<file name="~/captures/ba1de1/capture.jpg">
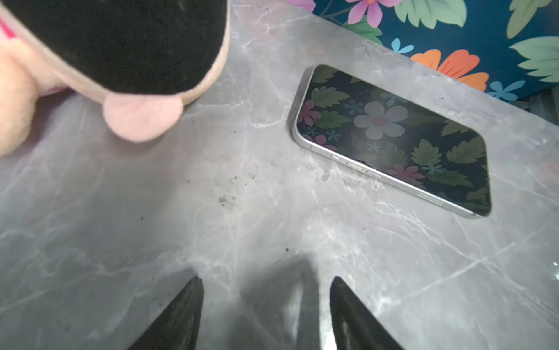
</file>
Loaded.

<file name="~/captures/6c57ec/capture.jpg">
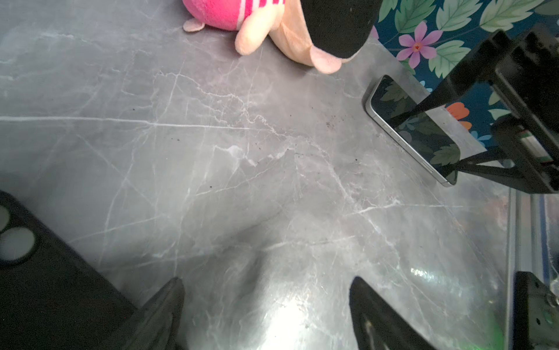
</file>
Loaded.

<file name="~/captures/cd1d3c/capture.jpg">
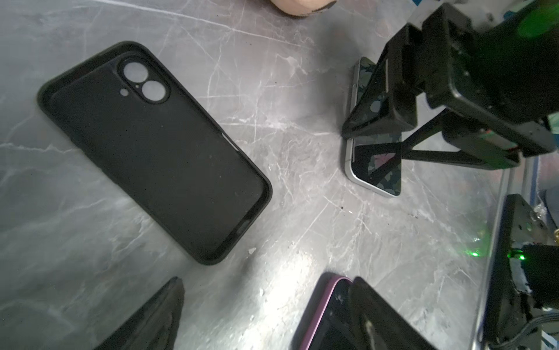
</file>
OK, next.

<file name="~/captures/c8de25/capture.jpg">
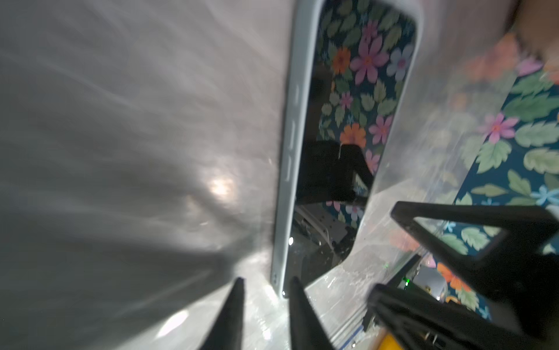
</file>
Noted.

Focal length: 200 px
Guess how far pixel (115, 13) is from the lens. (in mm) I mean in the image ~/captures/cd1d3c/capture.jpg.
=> 153
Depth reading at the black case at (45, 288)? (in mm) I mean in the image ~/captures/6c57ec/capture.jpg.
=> 104
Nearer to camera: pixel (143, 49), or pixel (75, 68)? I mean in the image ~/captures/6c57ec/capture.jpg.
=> pixel (75, 68)
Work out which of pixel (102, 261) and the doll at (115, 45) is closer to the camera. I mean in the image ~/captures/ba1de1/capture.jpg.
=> doll at (115, 45)
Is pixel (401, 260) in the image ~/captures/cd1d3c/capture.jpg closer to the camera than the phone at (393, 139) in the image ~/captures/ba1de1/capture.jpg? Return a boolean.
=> False
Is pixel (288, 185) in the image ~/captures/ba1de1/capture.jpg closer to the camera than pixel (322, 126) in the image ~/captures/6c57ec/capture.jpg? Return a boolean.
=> True
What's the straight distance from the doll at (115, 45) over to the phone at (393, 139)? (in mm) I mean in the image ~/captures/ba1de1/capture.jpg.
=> 162
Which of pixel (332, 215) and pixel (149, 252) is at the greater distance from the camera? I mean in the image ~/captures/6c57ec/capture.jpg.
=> pixel (332, 215)
